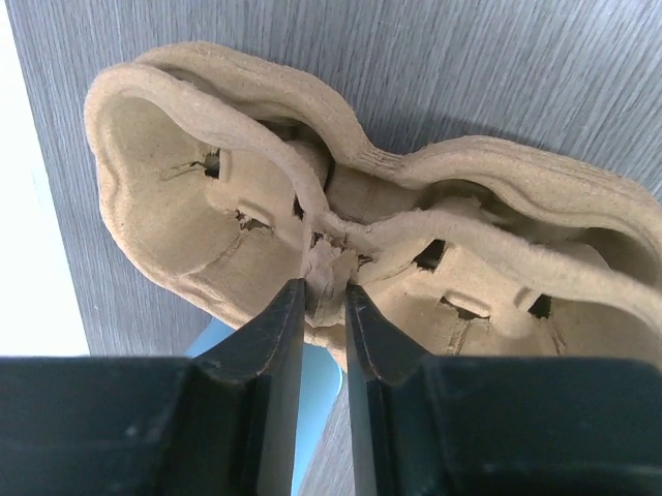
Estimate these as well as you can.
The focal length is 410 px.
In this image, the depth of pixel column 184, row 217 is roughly 18.9 cm.
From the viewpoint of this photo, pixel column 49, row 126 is 24.8 cm away.
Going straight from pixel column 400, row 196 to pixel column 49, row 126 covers 23.3 cm.
